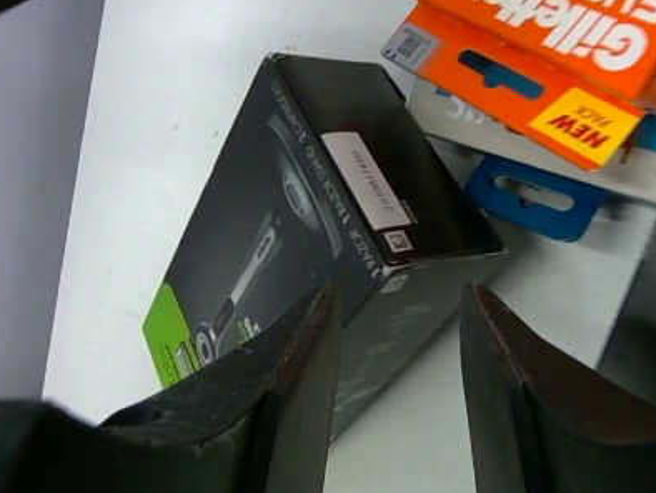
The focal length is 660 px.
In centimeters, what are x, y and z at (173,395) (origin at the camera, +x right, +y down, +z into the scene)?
(-1.9, 1.9, 8.8)

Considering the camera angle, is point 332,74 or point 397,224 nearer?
point 397,224

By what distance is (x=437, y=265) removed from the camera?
0.201m

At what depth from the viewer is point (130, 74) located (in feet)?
1.588

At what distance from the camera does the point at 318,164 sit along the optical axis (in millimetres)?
213

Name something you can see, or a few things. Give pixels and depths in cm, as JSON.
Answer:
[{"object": "black razor pack", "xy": [288, 202], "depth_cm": 23.1}]

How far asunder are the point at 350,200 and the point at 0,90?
43.2cm

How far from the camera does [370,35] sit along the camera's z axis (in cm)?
31.2

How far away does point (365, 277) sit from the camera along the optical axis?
0.197 meters

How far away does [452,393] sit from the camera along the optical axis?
27.4 cm

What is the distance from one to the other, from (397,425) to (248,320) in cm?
8.6

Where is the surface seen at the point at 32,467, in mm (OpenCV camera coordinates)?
(-16, 12, 39)

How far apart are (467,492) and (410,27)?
18.4cm

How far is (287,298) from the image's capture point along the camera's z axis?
0.237 metres

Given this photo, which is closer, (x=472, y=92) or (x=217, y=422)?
(x=217, y=422)

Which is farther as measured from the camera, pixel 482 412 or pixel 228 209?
pixel 228 209

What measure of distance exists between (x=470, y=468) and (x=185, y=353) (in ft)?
0.452

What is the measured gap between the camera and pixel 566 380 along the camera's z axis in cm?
8.6
